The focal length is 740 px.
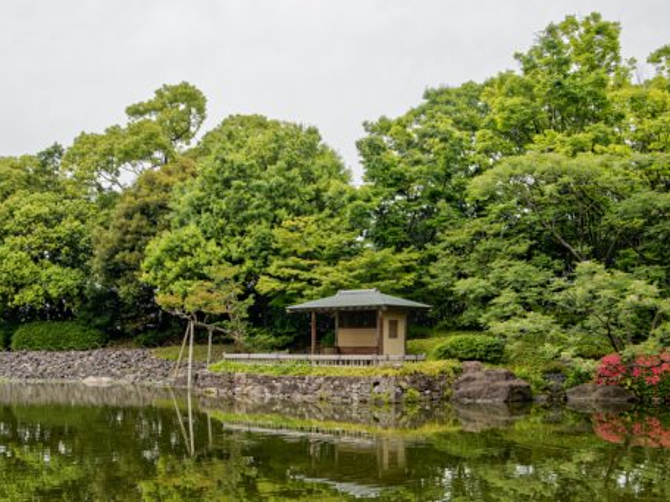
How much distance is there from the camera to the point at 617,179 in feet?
54.7

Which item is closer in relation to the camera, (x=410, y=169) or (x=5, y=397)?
(x=5, y=397)

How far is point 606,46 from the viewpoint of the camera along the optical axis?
21.0m

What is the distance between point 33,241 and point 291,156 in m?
12.1

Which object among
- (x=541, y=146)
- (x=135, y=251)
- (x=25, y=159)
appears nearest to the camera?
(x=541, y=146)

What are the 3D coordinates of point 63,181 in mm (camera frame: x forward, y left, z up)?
(33451, 12105, 3103)

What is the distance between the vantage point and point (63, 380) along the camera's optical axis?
23.5 metres

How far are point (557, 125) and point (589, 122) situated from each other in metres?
0.95

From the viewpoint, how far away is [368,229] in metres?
23.5

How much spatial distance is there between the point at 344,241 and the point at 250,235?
10.1 ft

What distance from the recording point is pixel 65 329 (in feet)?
94.4

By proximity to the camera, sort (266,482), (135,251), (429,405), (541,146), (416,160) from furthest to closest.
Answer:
(135,251)
(416,160)
(541,146)
(429,405)
(266,482)

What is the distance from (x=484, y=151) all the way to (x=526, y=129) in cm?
137

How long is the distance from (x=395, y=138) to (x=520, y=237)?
6121 millimetres

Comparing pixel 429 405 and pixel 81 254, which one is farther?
pixel 81 254

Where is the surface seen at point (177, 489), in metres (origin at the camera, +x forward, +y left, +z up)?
(7.56, 1.62, -2.46)

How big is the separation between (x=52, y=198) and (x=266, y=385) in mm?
16325

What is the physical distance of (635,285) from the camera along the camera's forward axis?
49.1 feet

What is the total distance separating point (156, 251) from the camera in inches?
973

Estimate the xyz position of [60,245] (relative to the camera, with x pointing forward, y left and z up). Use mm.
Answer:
(30157, 11055, 189)

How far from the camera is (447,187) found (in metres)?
22.1

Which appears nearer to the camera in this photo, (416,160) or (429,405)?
(429,405)

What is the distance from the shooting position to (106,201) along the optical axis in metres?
32.2
